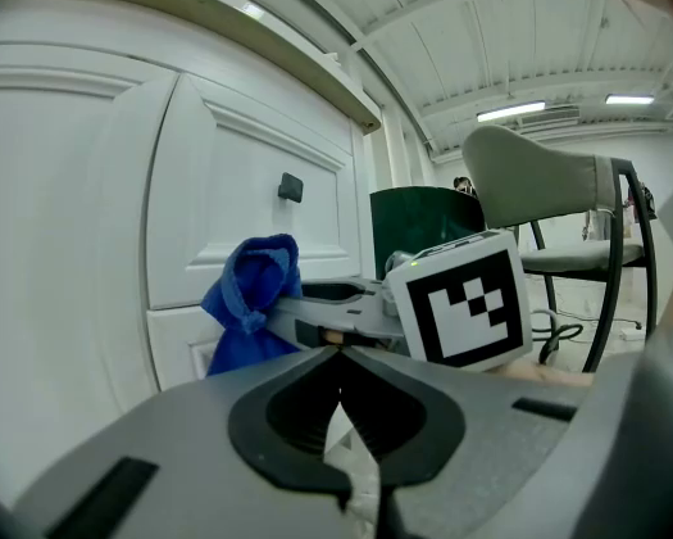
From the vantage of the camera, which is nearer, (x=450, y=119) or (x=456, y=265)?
(x=456, y=265)

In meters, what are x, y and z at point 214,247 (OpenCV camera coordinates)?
(-0.111, -0.019, 0.159)

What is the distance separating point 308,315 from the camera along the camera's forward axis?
0.133m

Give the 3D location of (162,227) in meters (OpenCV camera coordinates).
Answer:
(-0.139, -0.030, 0.122)

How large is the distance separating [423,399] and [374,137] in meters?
2.891

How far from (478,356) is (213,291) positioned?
16.7 cm

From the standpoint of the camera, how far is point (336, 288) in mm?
193

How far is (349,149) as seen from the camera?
0.328 meters

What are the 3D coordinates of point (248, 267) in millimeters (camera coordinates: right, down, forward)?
(-62, -1, 129)

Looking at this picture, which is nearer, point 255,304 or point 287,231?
point 255,304

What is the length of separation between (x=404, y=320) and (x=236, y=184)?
195 mm

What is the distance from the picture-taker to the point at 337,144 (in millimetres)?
300

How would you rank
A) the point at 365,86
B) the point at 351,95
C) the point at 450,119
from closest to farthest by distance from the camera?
1. the point at 351,95
2. the point at 365,86
3. the point at 450,119

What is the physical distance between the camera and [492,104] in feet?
6.529

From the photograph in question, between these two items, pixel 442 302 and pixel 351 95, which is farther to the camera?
pixel 351 95

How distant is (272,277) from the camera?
0.134m

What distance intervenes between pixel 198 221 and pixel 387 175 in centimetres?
254.9

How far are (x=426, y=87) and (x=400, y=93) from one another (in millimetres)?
511

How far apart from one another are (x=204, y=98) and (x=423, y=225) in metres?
0.667

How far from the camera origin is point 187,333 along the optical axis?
13.5 cm

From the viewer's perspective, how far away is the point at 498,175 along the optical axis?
380 mm

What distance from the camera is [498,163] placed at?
0.363 meters

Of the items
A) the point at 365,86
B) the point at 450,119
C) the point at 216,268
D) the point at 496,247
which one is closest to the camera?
the point at 496,247
